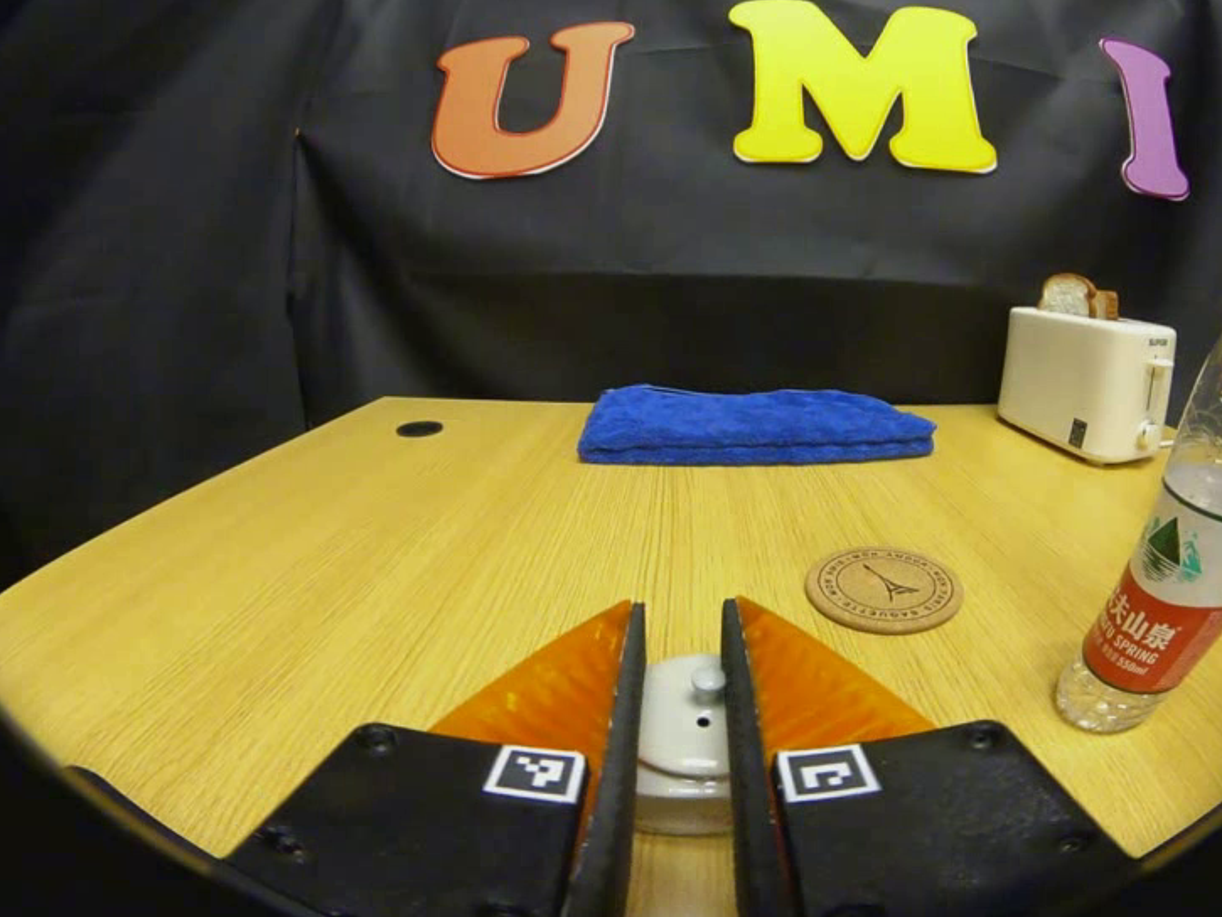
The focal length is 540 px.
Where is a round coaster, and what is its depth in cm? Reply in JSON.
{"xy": [878, 589], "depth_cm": 26.4}
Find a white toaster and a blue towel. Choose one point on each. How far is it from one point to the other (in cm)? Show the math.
White toaster: at (1089, 366), depth ≈ 42.2 cm
Blue towel: at (654, 425), depth ≈ 48.3 cm
Offset in the image plane ≈ 42.7 cm
Depth offset = 48.3 − 42.2 = 6.1 cm
Straight-line distance = √(offset in the image plane² + depth offset²) = √(42.7² + 6.1²) = 43.1 cm
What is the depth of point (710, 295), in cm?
63.0
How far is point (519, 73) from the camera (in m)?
0.619
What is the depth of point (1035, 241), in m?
0.562
